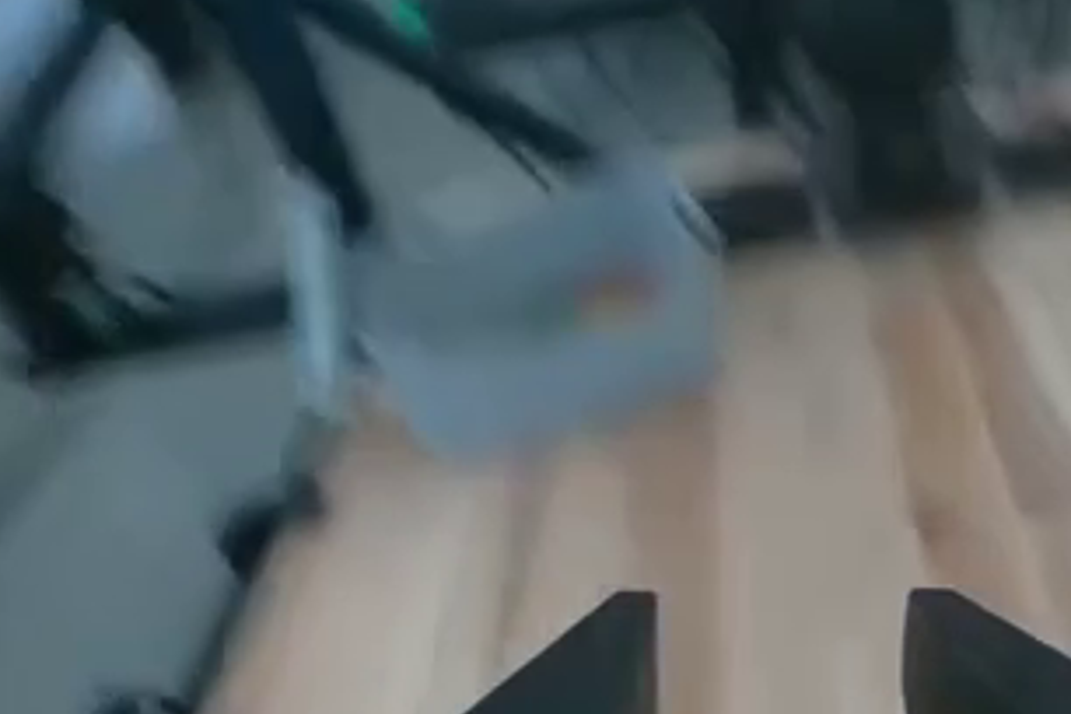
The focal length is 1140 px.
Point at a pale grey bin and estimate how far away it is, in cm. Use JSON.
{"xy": [505, 372], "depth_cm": 59.4}
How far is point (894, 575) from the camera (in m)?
0.478
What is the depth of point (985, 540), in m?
0.482
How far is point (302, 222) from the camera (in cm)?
71.1
